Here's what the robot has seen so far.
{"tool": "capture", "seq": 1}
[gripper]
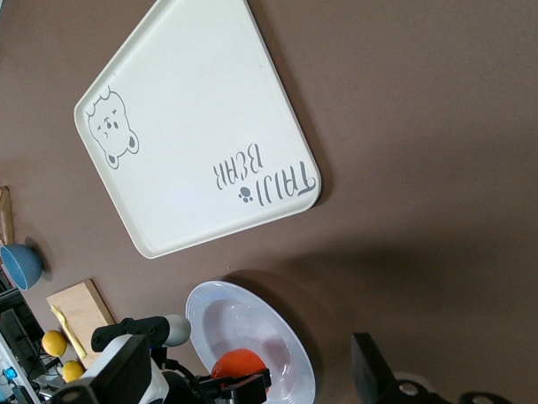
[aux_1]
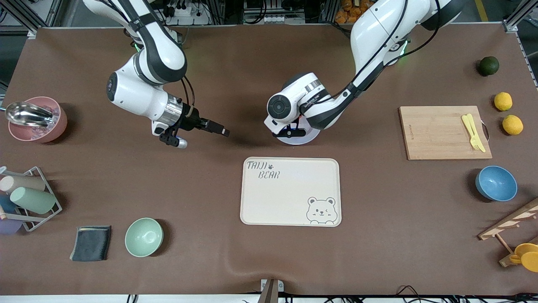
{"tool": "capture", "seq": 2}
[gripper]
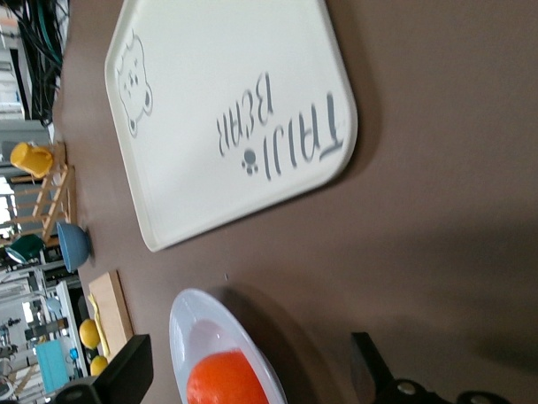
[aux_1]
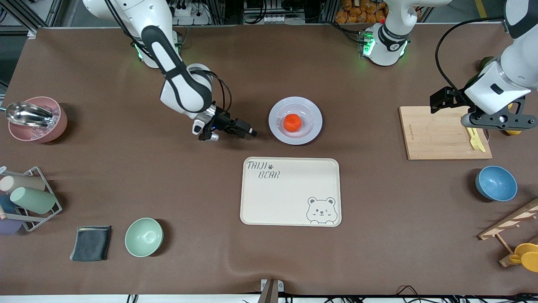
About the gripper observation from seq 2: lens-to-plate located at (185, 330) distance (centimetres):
34.7
